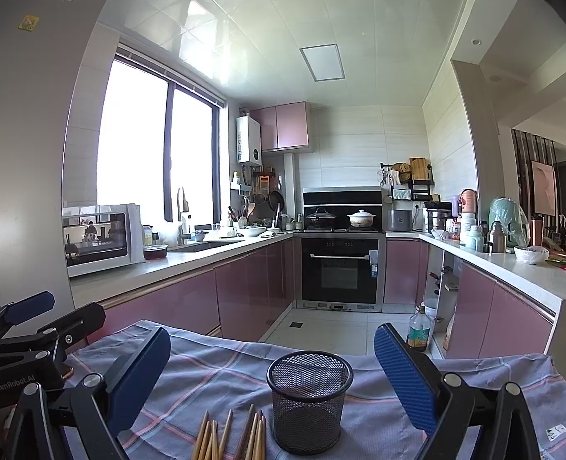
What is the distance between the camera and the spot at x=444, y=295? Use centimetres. It's roughly 144.5 cm from the lens.
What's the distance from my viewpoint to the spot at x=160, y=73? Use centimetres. That's 152.4 cm.
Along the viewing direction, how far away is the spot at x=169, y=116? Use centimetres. 175.4 cm from the camera.
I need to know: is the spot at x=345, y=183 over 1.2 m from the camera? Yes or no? Yes
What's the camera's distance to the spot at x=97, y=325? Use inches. Close to 4.8 in.
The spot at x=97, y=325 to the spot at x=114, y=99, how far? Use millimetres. Around 1743 mm.
